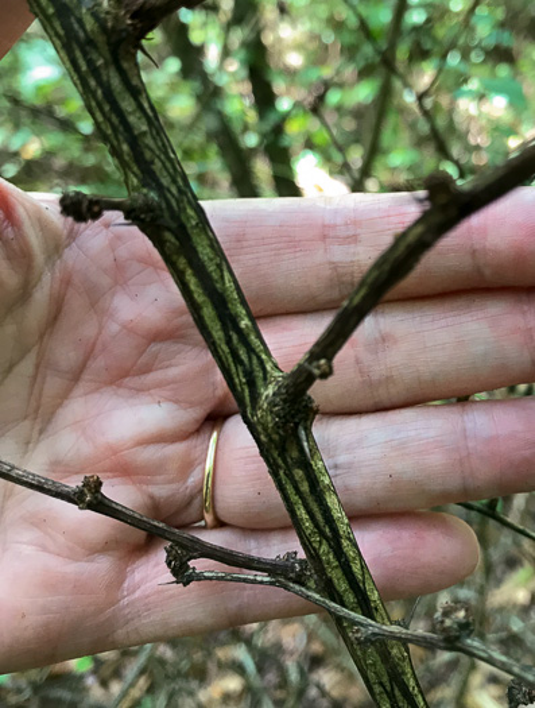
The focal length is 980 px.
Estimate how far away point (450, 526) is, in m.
0.171
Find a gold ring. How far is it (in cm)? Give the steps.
Position in the image: (210, 479)
Opposite edges: (208, 527), (216, 421)
Apparent span = sqrt((216 - 208)^2 + (527 - 421)^2) = 106 px
Actual span ≈ 1.9 cm
Depth = focal length * actual span / apparent span = 980 * 1.9 / 106 = 17.6 cm
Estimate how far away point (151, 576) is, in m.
0.171
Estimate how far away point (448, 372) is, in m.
0.167
